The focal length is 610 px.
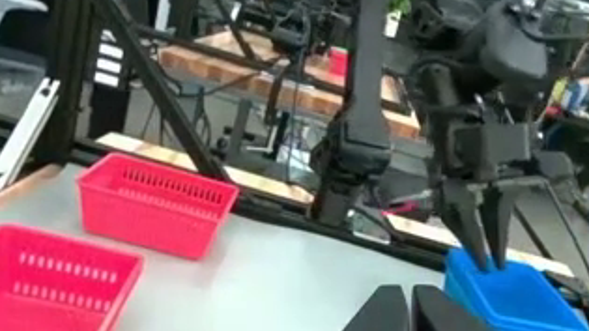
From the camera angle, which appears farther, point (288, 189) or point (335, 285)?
point (288, 189)

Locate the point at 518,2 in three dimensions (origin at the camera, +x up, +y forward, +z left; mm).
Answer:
(140, 520, -194)

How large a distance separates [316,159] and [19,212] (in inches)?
13.77

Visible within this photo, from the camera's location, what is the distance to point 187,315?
0.547m

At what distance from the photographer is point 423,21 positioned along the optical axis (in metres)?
0.583

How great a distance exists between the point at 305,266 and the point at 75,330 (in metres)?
0.281

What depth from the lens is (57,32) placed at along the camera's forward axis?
2.460 ft

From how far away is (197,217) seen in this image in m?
0.626

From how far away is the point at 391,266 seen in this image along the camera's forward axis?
0.756 metres

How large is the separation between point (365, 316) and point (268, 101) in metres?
1.650

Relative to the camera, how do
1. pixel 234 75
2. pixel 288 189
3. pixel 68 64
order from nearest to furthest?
pixel 68 64 < pixel 288 189 < pixel 234 75

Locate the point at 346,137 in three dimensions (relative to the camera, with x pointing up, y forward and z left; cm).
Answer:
(3.3, 74.4, -6.5)

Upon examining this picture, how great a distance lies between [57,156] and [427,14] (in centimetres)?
48.1

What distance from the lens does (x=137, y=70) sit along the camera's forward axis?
30.14 inches

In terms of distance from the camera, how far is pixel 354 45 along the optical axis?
76.1 cm

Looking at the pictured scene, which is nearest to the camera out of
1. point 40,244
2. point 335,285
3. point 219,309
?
point 40,244

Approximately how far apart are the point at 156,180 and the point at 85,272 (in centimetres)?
24.0

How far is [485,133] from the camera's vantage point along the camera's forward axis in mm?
496

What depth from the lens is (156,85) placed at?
2.496 ft

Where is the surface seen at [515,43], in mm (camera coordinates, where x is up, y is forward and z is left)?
(101, 499, -183)

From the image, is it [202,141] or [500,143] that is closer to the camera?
[500,143]

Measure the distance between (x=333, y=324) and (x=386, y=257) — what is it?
8.21 inches

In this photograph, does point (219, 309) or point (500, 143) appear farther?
point (219, 309)
